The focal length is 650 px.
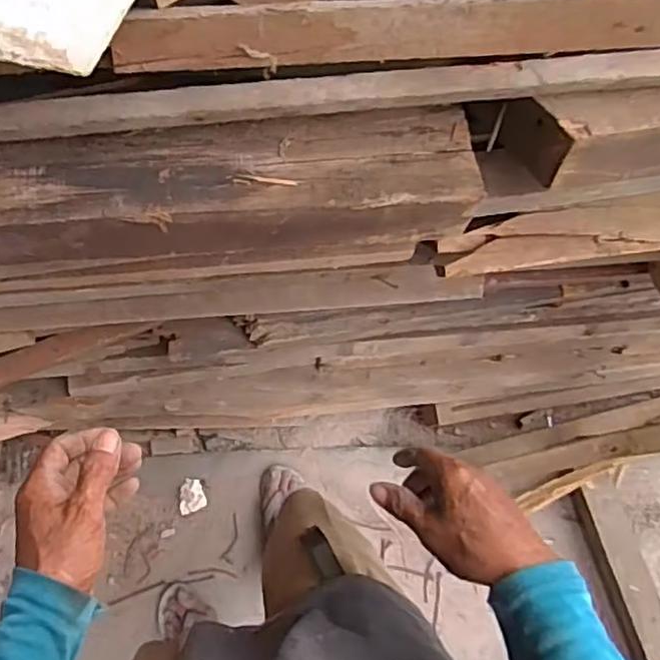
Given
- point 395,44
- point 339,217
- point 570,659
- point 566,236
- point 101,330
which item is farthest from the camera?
point 101,330

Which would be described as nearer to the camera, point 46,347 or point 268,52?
point 268,52

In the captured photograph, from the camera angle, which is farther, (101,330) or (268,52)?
(101,330)

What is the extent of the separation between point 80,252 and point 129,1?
0.26 metres

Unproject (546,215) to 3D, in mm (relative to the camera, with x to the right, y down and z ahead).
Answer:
(237, -133, 778)

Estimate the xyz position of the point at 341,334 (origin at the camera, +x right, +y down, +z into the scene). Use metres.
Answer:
(0.008, 0.002, 1.018)

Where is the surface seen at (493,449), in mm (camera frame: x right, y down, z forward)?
(331, 246, 1470)

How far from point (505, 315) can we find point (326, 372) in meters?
0.32

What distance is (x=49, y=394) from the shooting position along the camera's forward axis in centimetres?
109.4

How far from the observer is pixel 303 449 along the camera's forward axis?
1.39 metres

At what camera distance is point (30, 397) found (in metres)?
1.09

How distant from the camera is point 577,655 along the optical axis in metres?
0.46

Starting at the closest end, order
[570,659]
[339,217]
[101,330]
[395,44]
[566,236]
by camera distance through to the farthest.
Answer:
[570,659] → [395,44] → [339,217] → [566,236] → [101,330]

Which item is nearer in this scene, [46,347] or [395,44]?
[395,44]

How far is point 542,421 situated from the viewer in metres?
1.53

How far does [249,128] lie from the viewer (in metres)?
0.59

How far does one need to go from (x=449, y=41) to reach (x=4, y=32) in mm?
337

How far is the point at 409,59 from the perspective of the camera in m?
0.53

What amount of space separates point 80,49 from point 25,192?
0.20 meters

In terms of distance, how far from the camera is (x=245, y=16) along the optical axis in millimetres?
485

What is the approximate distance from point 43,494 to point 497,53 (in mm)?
489

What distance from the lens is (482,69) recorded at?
55.3 centimetres

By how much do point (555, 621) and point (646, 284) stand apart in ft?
2.42
